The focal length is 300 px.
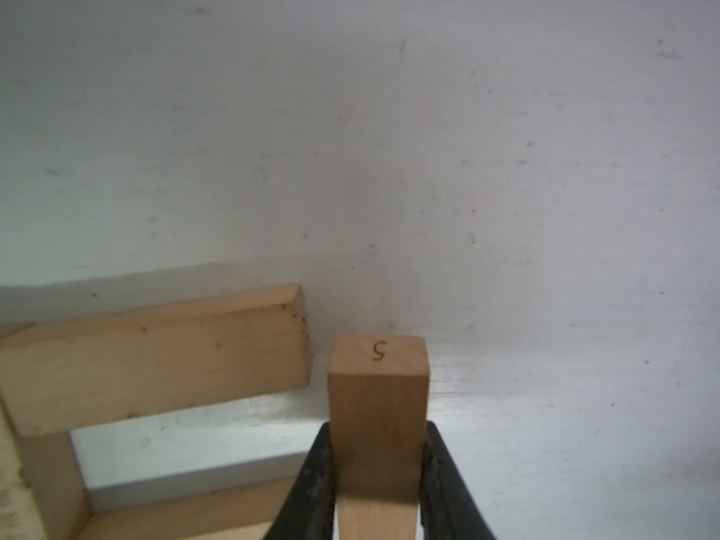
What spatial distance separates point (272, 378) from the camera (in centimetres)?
8.7

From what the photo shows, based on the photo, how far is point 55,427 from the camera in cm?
8.6

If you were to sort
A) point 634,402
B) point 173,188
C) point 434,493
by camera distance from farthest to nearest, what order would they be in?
point 634,402 → point 173,188 → point 434,493

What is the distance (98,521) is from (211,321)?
8.2 centimetres

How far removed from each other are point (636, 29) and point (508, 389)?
0.362ft

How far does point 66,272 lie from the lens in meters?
0.090

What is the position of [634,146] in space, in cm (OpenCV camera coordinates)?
(8.5, -3.6, 8.7)

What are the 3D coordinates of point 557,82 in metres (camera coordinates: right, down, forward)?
(0.057, -0.051, 0.083)

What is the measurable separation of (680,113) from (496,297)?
77mm

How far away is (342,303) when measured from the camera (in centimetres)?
9.6

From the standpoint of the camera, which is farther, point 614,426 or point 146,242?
point 614,426

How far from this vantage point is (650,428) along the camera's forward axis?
0.111 metres

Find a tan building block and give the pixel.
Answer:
[377,398]

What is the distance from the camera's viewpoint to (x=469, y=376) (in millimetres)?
103

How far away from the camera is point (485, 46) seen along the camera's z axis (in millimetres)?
80

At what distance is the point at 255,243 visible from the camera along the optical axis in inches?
3.57

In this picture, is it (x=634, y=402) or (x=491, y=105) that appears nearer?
(x=491, y=105)

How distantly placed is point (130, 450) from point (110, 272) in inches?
2.20
